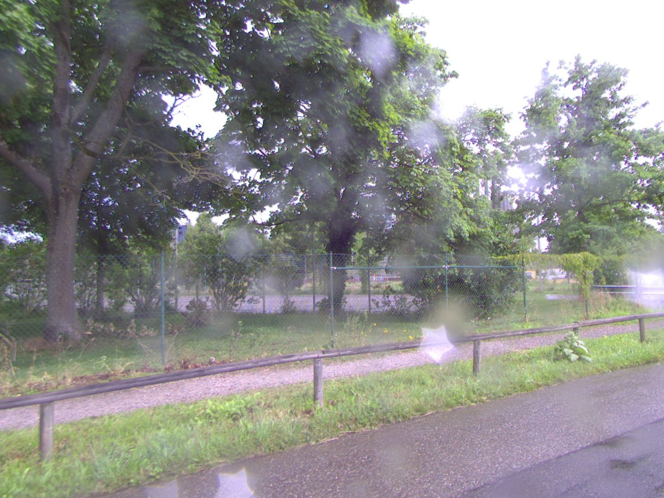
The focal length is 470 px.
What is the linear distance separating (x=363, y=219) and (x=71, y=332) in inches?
382

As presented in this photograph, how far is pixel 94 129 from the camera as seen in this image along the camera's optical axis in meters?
10.3

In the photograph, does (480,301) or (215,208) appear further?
(215,208)

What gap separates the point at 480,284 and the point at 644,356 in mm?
6451

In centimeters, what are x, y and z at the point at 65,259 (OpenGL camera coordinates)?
(-592, -23, -1038)

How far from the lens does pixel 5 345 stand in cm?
982

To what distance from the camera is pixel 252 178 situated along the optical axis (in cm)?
1754

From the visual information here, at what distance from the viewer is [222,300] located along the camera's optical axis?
63.2ft

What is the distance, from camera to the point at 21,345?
9.70 m

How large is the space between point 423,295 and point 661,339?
7151 millimetres

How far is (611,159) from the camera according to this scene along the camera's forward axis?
17688 mm

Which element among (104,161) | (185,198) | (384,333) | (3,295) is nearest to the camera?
(384,333)

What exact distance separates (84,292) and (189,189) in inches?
414

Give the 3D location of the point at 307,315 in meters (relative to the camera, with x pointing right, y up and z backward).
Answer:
(-0.81, -2.12, -15.35)

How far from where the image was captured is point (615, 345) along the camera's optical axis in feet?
25.6

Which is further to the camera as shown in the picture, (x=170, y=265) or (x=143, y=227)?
(x=170, y=265)

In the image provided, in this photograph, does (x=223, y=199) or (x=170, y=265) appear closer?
(x=223, y=199)

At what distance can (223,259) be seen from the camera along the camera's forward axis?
19943 millimetres

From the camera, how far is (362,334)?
10703mm

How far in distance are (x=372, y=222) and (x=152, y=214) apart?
27.3 feet

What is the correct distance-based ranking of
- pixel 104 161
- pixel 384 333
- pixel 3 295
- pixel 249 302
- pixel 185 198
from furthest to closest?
pixel 3 295
pixel 249 302
pixel 185 198
pixel 104 161
pixel 384 333

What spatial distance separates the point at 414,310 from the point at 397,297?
3.10 feet

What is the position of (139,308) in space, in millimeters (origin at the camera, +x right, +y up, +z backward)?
(-8559, -2515, -20699)
